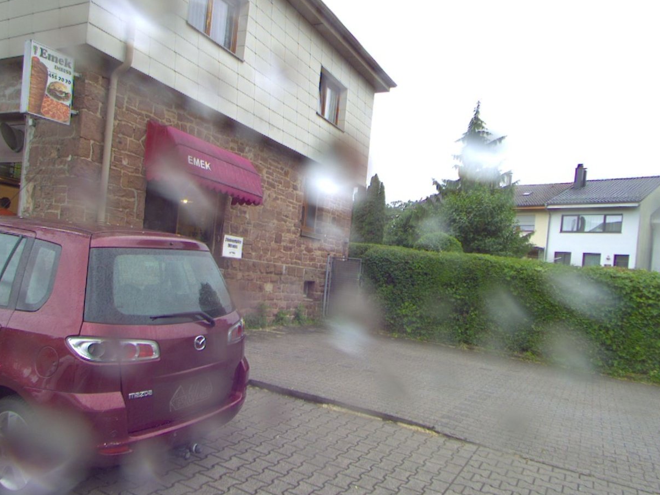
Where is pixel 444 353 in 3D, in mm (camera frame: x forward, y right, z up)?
(11048, 2302, -2075)

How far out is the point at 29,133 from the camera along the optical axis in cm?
781

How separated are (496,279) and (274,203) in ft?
16.9

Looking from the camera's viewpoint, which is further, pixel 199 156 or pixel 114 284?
pixel 199 156

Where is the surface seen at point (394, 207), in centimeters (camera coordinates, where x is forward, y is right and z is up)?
(5726, 668, 395)

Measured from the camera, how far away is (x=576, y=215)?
133ft

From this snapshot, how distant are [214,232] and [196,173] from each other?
2.24 meters

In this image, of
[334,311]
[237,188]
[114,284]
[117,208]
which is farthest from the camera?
[334,311]

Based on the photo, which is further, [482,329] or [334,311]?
[334,311]

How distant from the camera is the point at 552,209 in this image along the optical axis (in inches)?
1644

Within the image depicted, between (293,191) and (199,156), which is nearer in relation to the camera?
(199,156)

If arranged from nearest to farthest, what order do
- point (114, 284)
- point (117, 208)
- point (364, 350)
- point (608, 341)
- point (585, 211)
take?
point (114, 284) → point (117, 208) → point (364, 350) → point (608, 341) → point (585, 211)

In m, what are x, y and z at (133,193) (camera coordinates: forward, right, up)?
(8.22, -3.00, 0.79)

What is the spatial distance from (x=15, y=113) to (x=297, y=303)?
23.1ft

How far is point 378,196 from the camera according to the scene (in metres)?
40.4

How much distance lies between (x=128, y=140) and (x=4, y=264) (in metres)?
5.03

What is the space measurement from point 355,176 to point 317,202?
1574 mm

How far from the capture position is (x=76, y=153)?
7.36 m

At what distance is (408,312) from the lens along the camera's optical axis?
12.9 meters

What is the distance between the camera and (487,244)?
60.4ft

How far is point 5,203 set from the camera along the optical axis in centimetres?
1032

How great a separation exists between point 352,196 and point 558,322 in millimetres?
6533

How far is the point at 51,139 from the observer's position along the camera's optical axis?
7644 millimetres
